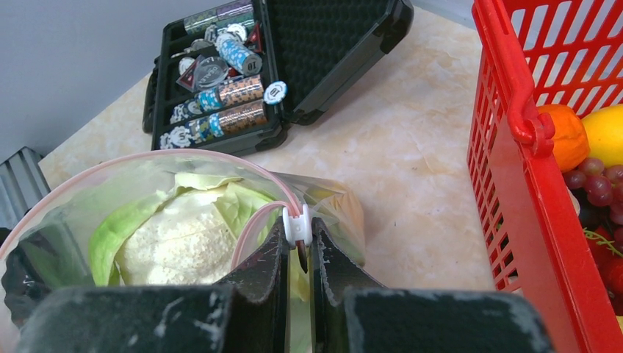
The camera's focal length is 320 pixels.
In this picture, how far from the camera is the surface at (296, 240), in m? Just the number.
0.110

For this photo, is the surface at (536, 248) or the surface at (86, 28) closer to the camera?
surface at (536, 248)

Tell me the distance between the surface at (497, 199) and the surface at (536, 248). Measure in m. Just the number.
0.094

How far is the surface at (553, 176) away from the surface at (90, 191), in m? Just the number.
0.254

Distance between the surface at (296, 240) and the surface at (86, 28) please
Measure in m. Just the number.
0.714

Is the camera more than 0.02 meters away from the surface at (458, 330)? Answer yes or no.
Yes.

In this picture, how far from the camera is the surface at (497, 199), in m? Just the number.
0.293

